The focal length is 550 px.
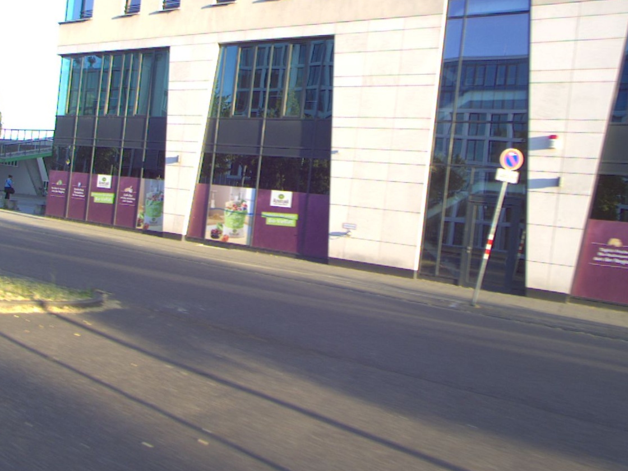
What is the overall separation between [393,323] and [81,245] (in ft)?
31.8

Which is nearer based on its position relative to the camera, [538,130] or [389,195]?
[538,130]

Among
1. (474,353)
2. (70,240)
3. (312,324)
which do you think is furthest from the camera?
(70,240)

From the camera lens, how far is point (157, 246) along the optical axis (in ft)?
54.3

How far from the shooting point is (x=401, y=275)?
52.7 ft

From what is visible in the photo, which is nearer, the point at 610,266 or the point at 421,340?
the point at 421,340

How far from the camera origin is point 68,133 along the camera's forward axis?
2236 centimetres

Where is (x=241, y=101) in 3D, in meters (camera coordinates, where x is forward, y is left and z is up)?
(18.74, 2.51, 4.43)

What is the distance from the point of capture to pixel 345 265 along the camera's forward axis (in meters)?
16.8

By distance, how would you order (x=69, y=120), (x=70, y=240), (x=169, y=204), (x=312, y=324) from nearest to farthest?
(x=312, y=324)
(x=70, y=240)
(x=169, y=204)
(x=69, y=120)

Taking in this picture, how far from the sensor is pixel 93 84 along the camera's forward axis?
71.7 feet

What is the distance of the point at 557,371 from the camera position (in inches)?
295

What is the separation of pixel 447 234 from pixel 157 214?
10.3 m

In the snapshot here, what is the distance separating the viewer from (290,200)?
17.9 m

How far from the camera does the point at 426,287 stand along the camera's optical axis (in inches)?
567

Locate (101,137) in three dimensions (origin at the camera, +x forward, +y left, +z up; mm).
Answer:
(21481, 8582, 3827)

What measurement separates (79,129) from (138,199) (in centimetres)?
445

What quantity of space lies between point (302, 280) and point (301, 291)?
1.65 m

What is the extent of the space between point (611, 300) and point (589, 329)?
12.5ft

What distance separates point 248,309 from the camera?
8.94 meters

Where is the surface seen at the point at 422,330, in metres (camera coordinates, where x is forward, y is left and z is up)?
(8.94, -1.67, -1.42)

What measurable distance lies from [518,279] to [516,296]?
0.52 meters

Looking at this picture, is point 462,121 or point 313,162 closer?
point 462,121
